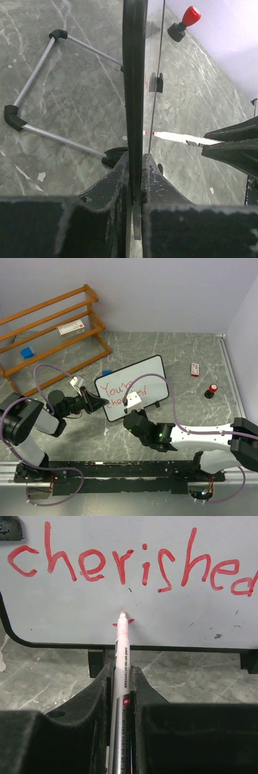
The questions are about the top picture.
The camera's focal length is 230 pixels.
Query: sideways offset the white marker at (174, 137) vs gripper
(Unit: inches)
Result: 1.2 in to the right, approximately.
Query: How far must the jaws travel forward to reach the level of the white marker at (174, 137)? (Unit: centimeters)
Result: Estimated 6.0 cm.
